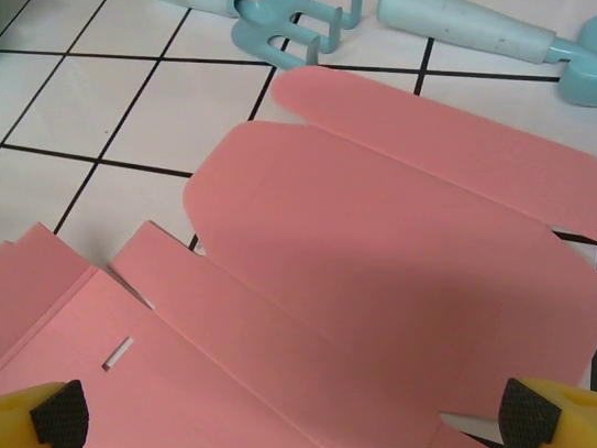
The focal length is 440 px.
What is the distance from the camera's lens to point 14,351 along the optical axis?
0.229 meters

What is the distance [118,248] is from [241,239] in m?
0.078

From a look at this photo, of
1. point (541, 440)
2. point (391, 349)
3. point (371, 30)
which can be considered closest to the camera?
point (541, 440)

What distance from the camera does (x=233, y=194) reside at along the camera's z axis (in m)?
0.259

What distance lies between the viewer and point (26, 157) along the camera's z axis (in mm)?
315

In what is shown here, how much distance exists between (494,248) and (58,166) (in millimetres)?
285

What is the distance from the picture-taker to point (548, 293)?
0.195m

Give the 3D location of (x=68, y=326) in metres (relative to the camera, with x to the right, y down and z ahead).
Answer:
(-0.129, 0.057, 0.236)

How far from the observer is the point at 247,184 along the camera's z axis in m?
0.260

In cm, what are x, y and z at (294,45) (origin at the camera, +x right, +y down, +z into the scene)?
(-0.3, -12.6, 31.2)

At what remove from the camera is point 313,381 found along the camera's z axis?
19.6cm

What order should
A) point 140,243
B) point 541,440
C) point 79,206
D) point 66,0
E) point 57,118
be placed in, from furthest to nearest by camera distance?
point 66,0 → point 57,118 → point 79,206 → point 140,243 → point 541,440

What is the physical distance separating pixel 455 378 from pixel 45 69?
0.391 m

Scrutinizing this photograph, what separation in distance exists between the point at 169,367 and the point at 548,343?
0.571 feet

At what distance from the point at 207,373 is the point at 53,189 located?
0.179 meters

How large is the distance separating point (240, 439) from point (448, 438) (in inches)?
3.50

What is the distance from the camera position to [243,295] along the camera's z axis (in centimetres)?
22.5

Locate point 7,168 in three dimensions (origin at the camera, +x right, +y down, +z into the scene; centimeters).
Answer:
(-21.7, -4.1, 31.4)

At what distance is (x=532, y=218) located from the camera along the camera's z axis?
214mm

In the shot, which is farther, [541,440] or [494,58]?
[494,58]

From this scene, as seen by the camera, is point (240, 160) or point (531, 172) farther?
point (240, 160)

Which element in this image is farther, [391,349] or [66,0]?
[66,0]

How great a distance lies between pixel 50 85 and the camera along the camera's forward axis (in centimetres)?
35.5
